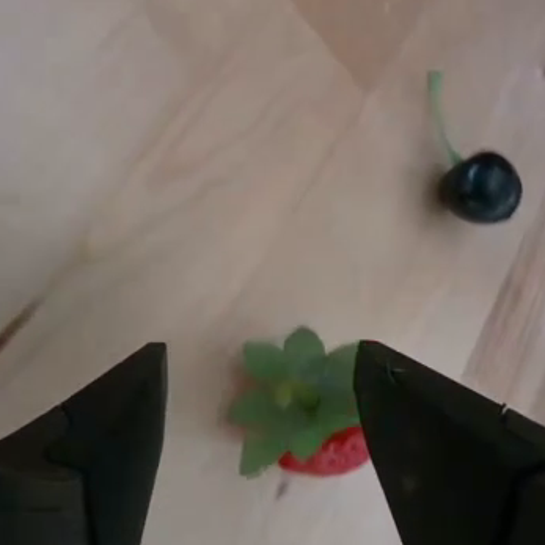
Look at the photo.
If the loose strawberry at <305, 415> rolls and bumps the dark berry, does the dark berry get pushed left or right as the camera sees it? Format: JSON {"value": "right"}
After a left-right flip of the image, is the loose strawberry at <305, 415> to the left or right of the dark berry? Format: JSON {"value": "right"}
